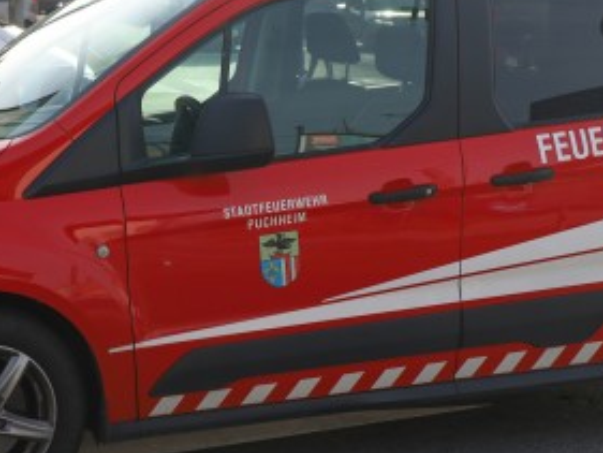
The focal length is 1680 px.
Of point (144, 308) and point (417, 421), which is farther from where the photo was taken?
point (417, 421)

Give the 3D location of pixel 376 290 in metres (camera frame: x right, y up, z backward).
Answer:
(0.24, -0.20, -5.41)

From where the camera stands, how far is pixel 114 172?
5.05m

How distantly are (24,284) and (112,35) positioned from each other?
1.02m

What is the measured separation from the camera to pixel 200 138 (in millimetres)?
5043

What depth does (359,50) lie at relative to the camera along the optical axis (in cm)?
550

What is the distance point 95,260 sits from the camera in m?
4.99

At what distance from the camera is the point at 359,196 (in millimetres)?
5344

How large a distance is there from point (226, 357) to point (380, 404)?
0.59 meters

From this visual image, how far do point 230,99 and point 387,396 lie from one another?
3.79ft

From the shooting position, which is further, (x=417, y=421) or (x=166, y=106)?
(x=417, y=421)

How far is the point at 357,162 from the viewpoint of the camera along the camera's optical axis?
5377 mm

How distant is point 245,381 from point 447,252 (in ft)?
2.63

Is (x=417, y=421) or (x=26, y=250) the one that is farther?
(x=417, y=421)

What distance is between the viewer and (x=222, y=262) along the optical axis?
5150 mm

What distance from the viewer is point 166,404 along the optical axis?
17.1 ft

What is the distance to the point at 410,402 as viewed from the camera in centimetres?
555

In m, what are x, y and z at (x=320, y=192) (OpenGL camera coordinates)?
(0.06, 0.11, -5.28)

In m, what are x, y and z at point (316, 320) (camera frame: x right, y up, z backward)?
(0.05, -0.30, -5.32)

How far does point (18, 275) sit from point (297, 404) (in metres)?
1.05

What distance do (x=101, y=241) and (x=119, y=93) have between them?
1.54 ft
